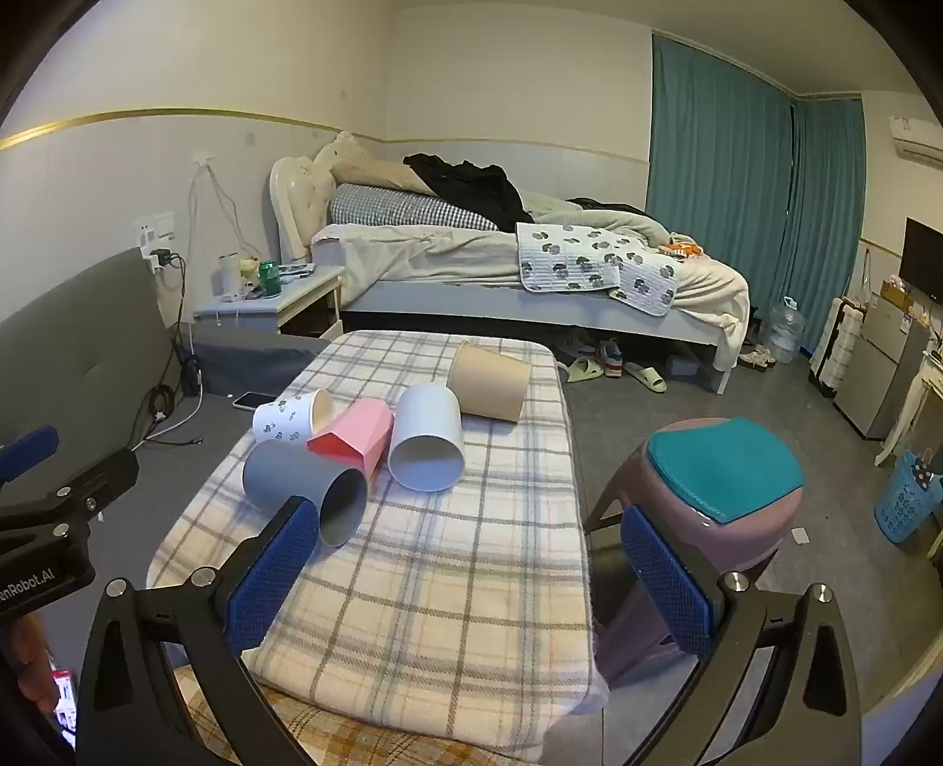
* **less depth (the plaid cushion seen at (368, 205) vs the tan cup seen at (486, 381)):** tan cup
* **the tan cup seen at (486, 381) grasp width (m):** 0.088
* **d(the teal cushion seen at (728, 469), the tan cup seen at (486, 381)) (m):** 0.382
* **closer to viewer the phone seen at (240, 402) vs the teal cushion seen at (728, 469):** teal cushion
